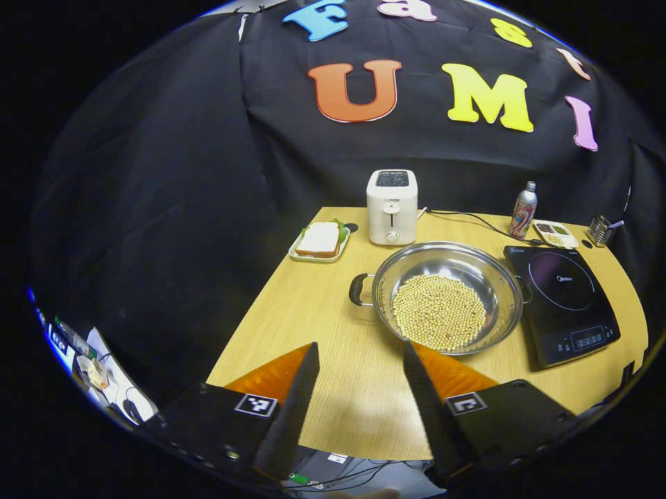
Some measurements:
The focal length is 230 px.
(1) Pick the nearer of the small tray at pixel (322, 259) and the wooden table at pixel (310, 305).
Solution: wooden table
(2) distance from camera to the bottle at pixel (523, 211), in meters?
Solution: 0.437
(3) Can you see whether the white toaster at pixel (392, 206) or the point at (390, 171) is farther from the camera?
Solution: point at (390, 171)
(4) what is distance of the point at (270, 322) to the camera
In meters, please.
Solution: 0.418
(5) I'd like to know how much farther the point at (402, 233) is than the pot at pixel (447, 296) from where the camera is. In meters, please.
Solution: 0.142
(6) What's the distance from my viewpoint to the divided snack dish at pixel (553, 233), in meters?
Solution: 0.434
